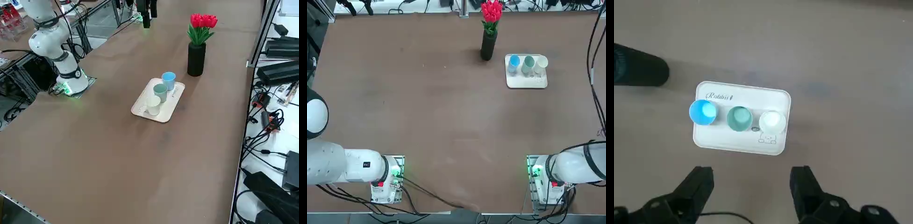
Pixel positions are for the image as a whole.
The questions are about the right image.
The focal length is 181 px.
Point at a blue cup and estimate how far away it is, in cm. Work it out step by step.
Pixel: (703, 112)
Endpoints: (689, 112), (717, 112)
Span in the image = 717 − 689 = 28 px
Real span ≈ 7.9 cm
Depth = focal length × real span ÷ span in the image = 181 × 7.9 ÷ 28 = 51.1 cm
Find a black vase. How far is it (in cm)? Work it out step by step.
Pixel: (639, 71)
Endpoints: (641, 51), (641, 86)
Span in the image = 86 − 51 = 35 px
Real span ≈ 9.0 cm
Depth = focal length × real span ÷ span in the image = 181 × 9.0 ÷ 35 = 46.5 cm
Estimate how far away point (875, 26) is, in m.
0.576
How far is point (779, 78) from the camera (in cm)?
59.0
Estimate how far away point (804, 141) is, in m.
0.620
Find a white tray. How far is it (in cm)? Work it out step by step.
Pixel: (722, 141)
Endpoints: (689, 112), (787, 124)
Span in the image = √((787 − 689)² + (124 − 112)²) = 99 px
Real span ≈ 31.0 cm
Depth = focal length × real span ÷ span in the image = 181 × 31.0 ÷ 99 = 56.7 cm
